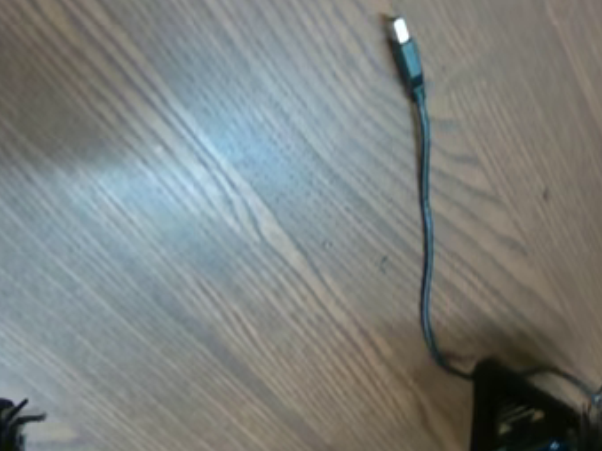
the spot at <283, 219> depth estimate (centimetres)	32.7
the spot at <554, 439> camera depth (centimetres)	31.1
extra camera distance the spot at <322, 283> compared to the spot at <256, 22> (centimetres)	5.6
more distant of the spot at <100, 304> / the spot at <380, 341>	spot at <380, 341>
